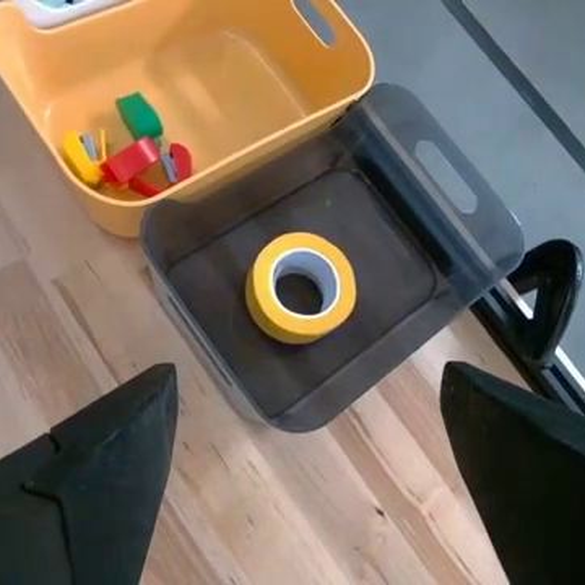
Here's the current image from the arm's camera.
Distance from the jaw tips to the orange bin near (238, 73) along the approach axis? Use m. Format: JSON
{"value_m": 0.330}

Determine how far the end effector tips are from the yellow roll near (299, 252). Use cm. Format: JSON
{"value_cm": 19.8}

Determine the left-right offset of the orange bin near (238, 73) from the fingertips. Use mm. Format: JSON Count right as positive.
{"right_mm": -34}

